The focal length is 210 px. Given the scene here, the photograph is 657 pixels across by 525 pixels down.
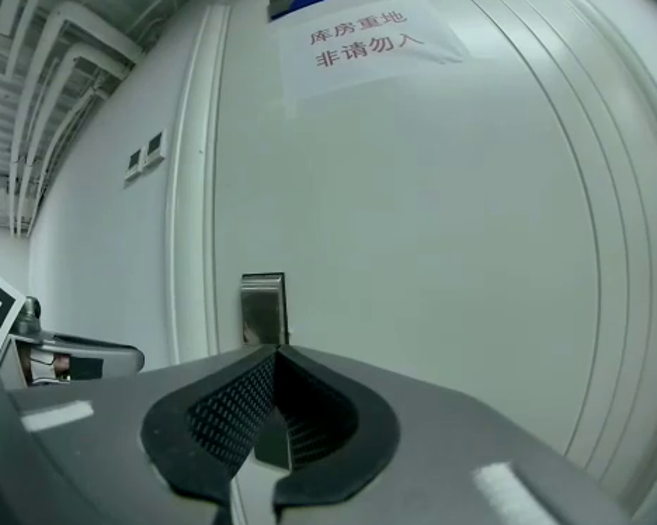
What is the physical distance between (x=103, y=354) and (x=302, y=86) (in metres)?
0.436

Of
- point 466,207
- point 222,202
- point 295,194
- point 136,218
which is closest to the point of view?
point 466,207

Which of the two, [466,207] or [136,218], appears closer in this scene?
[466,207]

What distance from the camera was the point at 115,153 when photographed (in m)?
0.458

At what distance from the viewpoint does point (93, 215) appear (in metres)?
0.487

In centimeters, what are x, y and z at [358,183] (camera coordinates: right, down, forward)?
(4.0, -9.9, 26.0)

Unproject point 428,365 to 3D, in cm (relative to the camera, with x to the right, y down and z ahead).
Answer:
(12.0, 11.9, 23.5)

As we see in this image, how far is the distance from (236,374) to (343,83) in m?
0.374

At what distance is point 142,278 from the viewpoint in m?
0.368

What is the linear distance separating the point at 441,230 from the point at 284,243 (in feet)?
0.641

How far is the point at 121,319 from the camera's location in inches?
15.56

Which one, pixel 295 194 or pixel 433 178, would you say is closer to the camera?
pixel 433 178

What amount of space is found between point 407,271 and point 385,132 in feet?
0.582

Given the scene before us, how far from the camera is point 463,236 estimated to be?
231 mm

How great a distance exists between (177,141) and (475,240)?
53.0cm

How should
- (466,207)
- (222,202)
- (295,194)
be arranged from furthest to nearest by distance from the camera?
(222,202) → (295,194) → (466,207)

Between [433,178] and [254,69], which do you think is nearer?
[433,178]

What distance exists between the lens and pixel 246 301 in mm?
285

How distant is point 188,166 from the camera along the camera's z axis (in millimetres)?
322

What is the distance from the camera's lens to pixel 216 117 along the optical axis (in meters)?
0.328

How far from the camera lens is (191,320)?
30.8cm

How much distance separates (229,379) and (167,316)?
1.164 ft

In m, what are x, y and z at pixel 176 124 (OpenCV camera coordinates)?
(-0.346, -0.332, 0.357)
